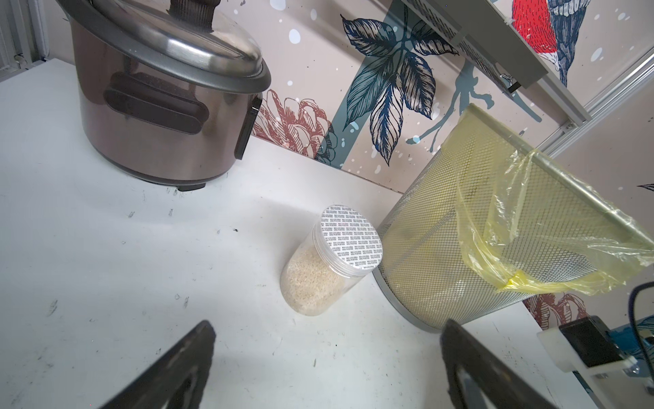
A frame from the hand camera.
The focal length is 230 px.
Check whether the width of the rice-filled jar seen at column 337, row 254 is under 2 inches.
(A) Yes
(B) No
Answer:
(B) No
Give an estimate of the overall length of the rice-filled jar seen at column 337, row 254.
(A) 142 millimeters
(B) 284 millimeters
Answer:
(A) 142 millimeters
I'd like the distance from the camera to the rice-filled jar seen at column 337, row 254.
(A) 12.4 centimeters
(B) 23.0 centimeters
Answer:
(B) 23.0 centimeters
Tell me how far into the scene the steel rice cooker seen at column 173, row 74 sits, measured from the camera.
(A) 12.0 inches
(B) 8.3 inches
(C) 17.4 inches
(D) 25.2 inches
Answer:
(B) 8.3 inches
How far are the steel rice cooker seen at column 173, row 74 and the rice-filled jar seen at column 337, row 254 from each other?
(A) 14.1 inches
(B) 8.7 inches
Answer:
(B) 8.7 inches
